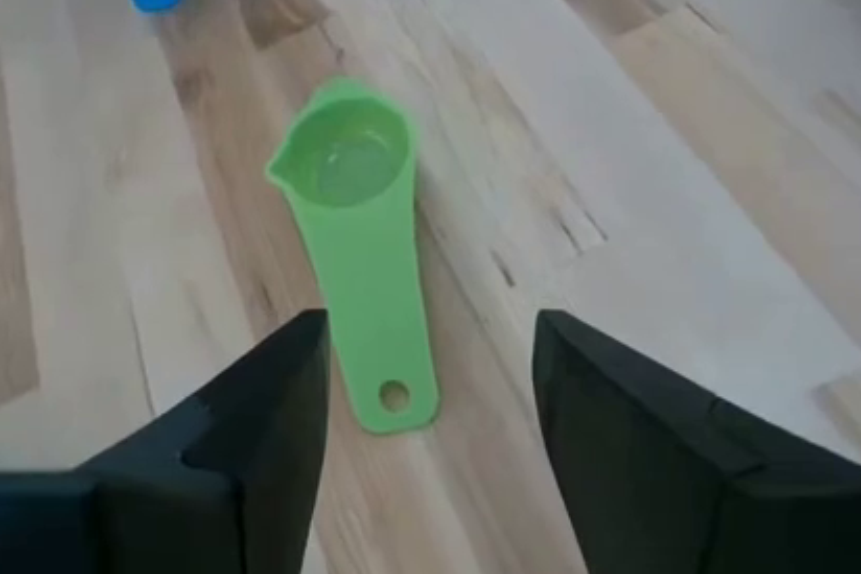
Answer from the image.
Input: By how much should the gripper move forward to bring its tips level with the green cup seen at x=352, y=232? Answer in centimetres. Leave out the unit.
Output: 12.8
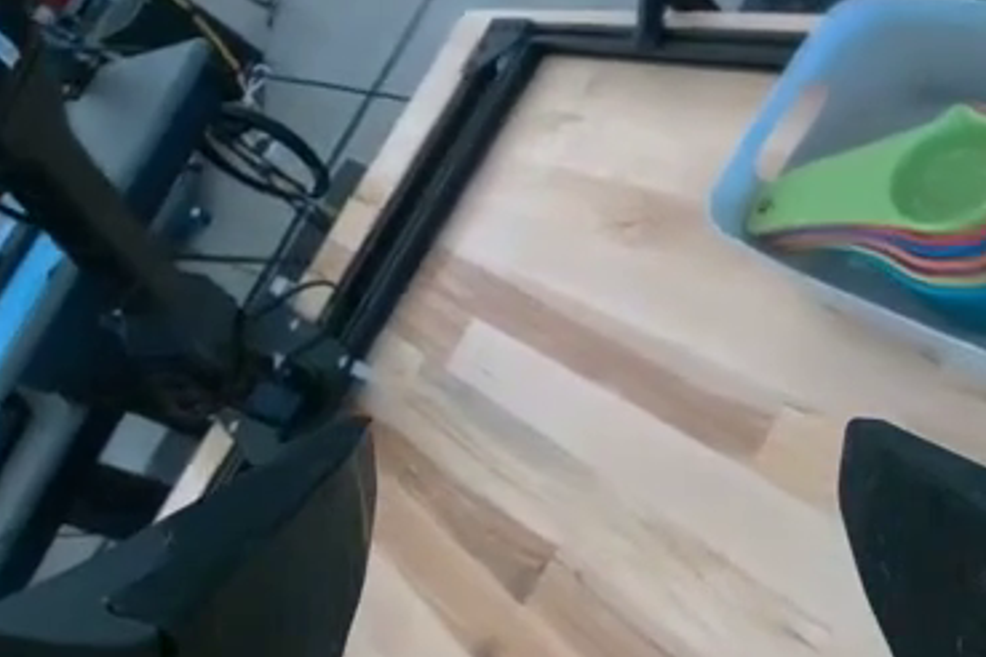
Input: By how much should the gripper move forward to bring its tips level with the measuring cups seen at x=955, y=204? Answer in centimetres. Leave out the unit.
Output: 24.6
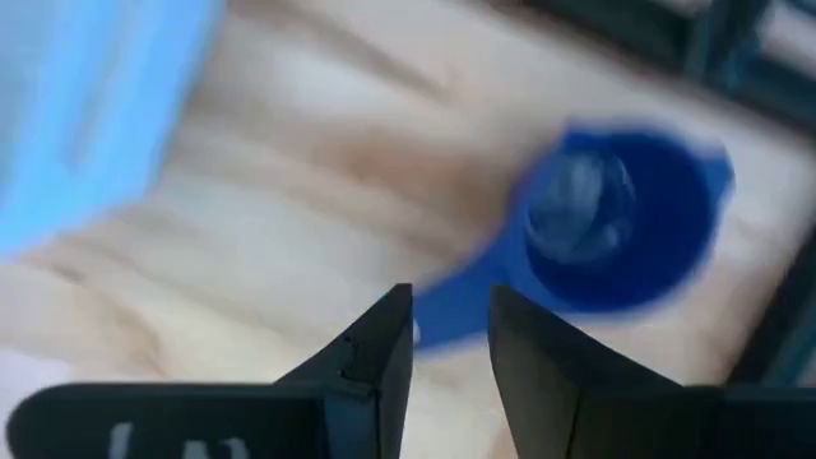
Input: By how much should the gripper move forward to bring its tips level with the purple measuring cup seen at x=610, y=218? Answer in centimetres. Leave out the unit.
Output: 8.1
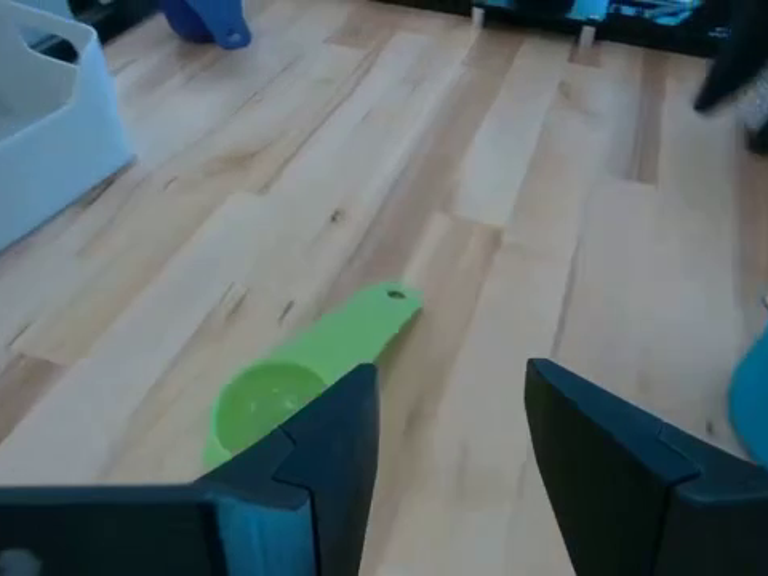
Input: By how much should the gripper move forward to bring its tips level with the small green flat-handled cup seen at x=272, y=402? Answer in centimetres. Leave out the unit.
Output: 10.4
